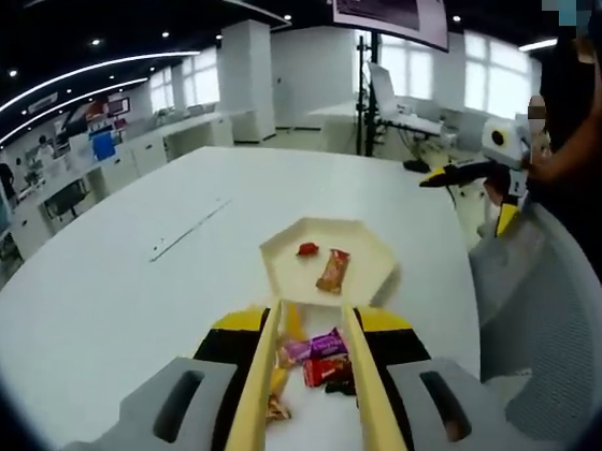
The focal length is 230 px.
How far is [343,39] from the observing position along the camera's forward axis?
3253 millimetres

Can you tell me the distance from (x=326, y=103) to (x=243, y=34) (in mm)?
2208

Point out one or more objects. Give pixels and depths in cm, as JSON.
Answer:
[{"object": "wrapped candies", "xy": [314, 352], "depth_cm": 22.9}]

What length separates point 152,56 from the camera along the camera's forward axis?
10.769ft

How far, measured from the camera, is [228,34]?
3.054 meters

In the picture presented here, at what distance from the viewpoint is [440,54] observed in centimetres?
272.9

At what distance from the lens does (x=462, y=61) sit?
8.492ft

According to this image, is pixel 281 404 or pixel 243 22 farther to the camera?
pixel 243 22

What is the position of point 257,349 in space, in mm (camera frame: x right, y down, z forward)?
(-16, 46, 74)

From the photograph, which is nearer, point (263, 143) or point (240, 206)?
point (240, 206)

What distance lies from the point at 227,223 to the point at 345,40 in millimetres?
4630

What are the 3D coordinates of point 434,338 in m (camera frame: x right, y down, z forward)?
(0.173, 0.152, 0.233)

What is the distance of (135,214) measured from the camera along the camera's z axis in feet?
1.821

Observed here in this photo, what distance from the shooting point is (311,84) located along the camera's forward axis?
3.979 metres

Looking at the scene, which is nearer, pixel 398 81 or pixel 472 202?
pixel 472 202

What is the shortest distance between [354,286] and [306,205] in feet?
0.856

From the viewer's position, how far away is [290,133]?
14.794 ft

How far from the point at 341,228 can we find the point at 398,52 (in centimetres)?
453.3
